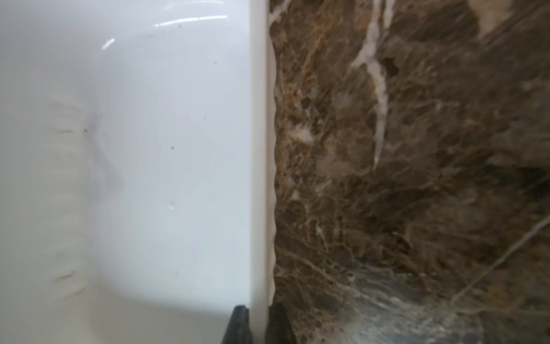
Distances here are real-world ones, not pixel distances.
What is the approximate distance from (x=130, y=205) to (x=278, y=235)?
102 mm

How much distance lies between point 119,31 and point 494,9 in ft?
0.605

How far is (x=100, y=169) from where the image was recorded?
15.8cm

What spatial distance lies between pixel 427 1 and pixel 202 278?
0.552ft

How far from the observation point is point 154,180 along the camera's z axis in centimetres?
15.1

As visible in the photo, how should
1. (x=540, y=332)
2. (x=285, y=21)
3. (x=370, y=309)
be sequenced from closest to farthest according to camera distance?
(x=540, y=332) < (x=370, y=309) < (x=285, y=21)

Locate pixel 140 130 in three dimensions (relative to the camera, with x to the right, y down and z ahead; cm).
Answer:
(-8.8, -2.5, 15.2)

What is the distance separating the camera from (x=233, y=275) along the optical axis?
14.0cm

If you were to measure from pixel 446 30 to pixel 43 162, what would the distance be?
0.221 m

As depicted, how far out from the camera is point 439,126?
99 millimetres

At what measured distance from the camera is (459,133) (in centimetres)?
9.6

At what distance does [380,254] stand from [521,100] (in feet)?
0.231

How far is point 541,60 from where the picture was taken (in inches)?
3.33

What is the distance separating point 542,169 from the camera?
0.084m

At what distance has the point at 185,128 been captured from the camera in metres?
0.145

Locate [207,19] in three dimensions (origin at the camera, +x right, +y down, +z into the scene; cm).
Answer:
(-3.9, -8.1, 13.8)

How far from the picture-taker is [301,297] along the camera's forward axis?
13.2 centimetres

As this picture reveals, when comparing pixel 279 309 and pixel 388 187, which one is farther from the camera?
pixel 388 187

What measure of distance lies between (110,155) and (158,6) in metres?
0.092

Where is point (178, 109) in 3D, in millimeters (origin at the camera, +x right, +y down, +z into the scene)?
(-60, -36, 145)

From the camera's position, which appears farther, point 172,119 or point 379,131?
point 172,119

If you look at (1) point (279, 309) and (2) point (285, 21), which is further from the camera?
(2) point (285, 21)

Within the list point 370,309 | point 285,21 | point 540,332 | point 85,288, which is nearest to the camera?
point 540,332
